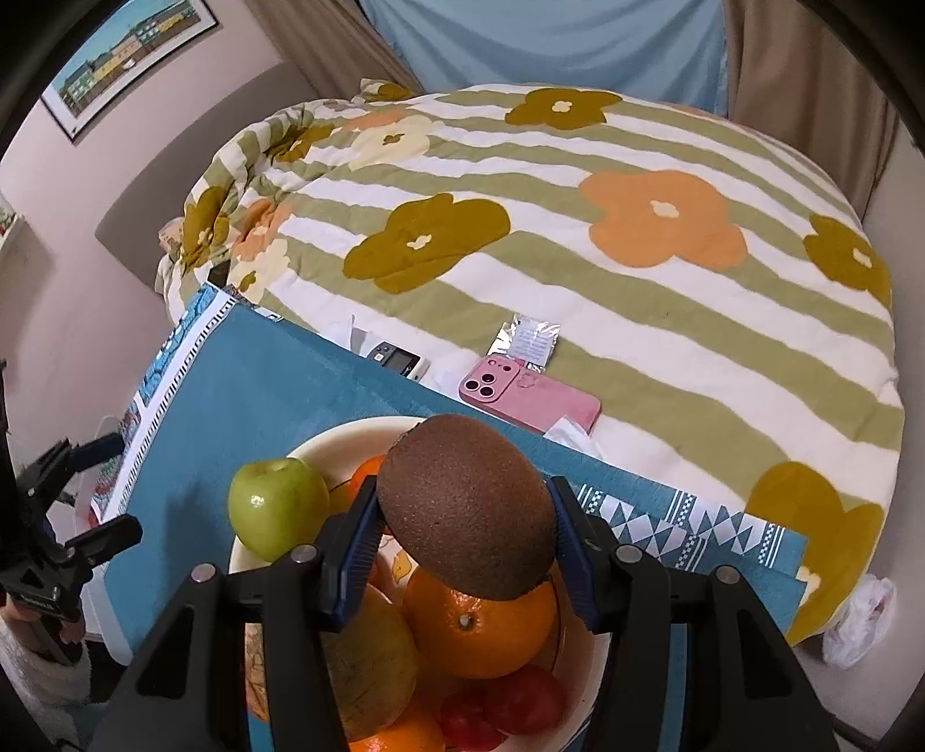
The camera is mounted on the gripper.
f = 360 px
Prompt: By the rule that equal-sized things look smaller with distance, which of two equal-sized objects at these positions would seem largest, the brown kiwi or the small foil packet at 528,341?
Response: the brown kiwi

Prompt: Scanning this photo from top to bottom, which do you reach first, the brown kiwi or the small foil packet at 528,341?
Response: the small foil packet

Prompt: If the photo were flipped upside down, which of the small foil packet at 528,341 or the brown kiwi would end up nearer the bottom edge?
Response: the small foil packet

